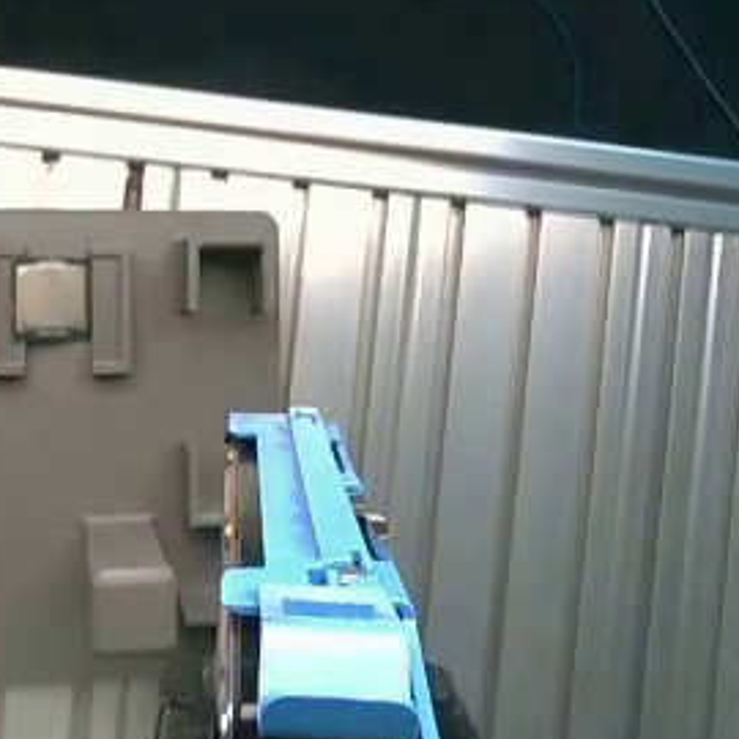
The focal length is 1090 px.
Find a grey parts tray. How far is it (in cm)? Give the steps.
Pixel: (39, 370)
Opposite edges: (48, 682), (54, 211)
Size in pixels = sqrt((54 - 48)^2 + (682 - 211)^2) = 471 px
Actual size: about 21.6 cm
Distance = focal length * actual size / size in pixels = 1090 * 21.6 / 471 = 50.0 cm
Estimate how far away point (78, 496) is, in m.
0.496
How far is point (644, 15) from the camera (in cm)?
142.5
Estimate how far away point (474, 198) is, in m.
0.536
